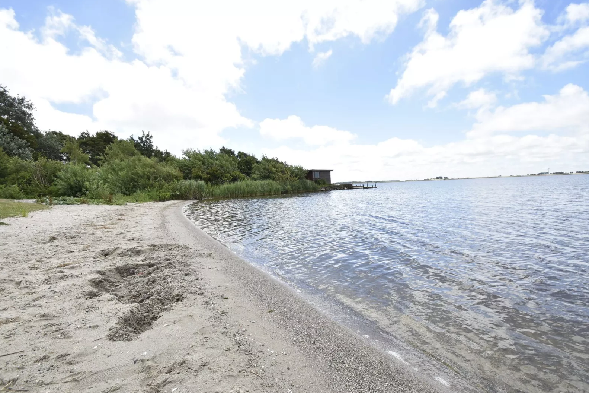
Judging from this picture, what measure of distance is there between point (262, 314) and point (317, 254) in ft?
14.7

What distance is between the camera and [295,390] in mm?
2261

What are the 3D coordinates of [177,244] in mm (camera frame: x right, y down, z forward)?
(-3773, 1546, 7964)

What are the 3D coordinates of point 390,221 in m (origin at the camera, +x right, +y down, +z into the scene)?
(5.76, 1.54, 14.75)

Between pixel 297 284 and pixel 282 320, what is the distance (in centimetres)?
203

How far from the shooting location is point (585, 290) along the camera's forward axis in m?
5.24

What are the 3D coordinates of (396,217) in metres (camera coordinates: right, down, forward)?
(6.83, 1.44, 16.43)

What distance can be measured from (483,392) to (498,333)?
1605 mm

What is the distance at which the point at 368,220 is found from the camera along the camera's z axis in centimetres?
1547

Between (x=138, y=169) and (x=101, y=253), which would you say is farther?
(x=138, y=169)

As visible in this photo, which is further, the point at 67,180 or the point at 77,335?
the point at 67,180

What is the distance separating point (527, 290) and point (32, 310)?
8908 millimetres

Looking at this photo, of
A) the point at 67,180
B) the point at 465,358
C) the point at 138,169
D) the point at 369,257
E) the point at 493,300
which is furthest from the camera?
the point at 138,169

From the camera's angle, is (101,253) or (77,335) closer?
(77,335)

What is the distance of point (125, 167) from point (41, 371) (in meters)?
33.6

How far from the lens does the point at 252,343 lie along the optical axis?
301cm

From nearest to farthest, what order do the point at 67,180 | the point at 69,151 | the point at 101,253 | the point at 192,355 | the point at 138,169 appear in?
the point at 192,355
the point at 101,253
the point at 67,180
the point at 138,169
the point at 69,151

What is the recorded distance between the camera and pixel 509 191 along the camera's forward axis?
42.3 meters

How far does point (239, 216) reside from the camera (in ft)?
55.5

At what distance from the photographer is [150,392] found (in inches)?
82.4

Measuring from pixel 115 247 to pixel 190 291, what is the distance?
12.6 feet

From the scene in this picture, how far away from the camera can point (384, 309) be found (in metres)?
4.56

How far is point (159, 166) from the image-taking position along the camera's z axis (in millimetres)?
33209
